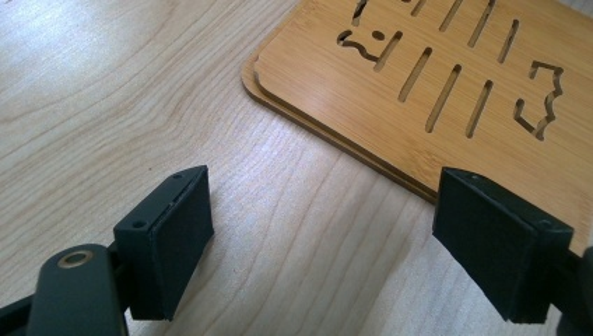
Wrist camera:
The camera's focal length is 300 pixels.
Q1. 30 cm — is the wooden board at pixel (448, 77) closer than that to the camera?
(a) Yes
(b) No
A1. (a) Yes

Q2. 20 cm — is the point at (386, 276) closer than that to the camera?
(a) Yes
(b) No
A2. (a) Yes

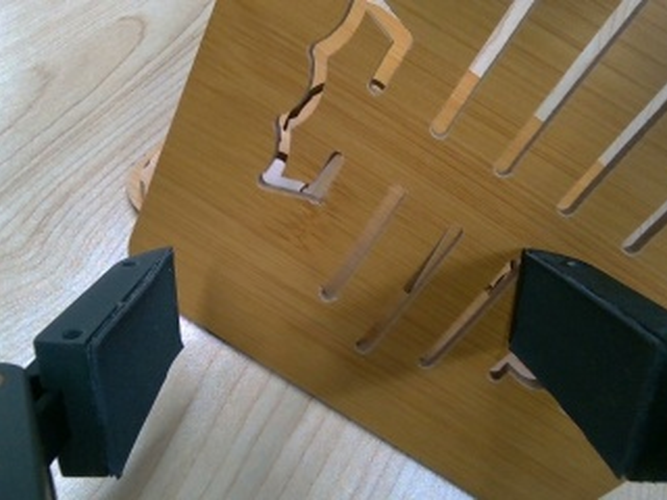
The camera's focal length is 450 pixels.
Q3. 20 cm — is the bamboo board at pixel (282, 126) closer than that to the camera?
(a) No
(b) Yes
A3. (b) Yes

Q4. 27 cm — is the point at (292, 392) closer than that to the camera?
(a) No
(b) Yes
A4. (b) Yes

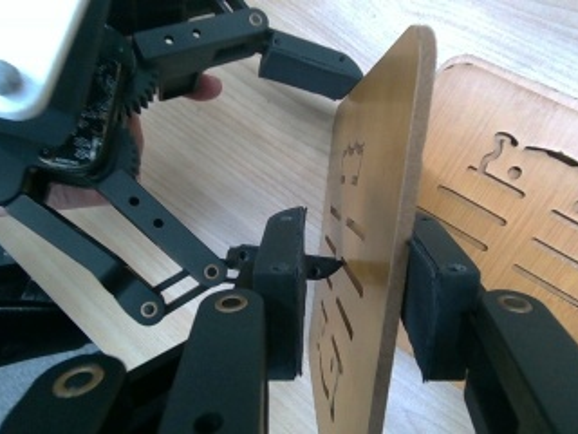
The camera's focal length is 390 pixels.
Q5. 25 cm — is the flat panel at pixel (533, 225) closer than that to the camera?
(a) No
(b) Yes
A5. (b) Yes

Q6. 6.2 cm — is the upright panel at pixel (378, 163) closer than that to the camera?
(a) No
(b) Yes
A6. (a) No

